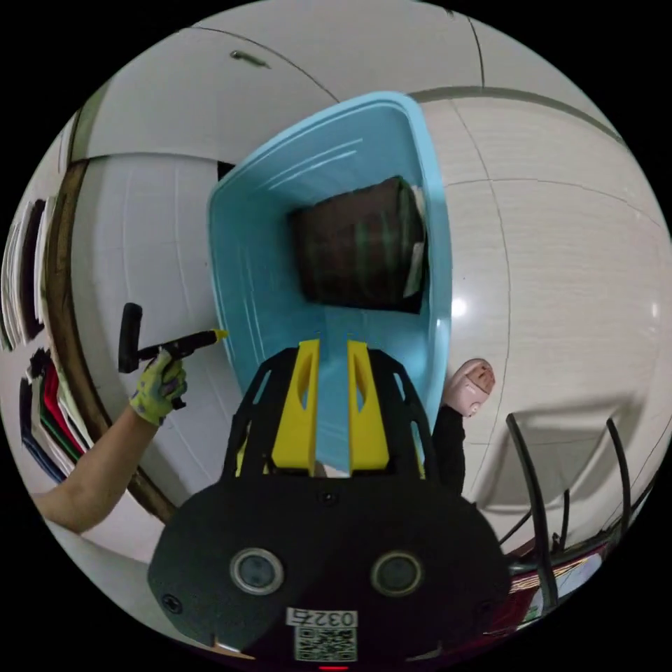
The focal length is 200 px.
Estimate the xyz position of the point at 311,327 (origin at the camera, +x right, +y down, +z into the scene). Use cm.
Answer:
(-6.7, -4.0, 56.7)

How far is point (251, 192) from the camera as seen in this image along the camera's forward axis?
30.6cm

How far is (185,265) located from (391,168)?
0.515 m

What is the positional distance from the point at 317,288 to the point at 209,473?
2.042 feet

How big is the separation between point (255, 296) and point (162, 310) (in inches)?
9.61

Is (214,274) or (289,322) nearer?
(214,274)

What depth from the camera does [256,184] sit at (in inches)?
11.09

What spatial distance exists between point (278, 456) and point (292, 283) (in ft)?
1.580

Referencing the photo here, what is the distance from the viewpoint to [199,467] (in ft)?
1.375

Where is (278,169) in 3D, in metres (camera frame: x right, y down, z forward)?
(-0.092, -0.285, 0.247)

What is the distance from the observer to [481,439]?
49.0 cm

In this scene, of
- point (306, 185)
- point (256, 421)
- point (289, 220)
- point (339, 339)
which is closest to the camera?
point (256, 421)

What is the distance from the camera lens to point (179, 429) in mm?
391

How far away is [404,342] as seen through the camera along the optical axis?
51.9cm

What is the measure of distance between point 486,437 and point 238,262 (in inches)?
33.50

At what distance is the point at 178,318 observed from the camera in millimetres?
403

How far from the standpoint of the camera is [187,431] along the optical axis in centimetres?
40.8

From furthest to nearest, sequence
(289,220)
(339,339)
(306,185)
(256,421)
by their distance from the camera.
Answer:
1. (339,339)
2. (289,220)
3. (306,185)
4. (256,421)

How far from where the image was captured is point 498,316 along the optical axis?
1.297ft

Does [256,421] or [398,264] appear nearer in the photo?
[256,421]

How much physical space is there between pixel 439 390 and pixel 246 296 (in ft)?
1.315

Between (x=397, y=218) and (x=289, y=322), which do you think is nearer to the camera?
(x=397, y=218)

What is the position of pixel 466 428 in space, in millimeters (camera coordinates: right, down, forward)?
(422, 274, 512)
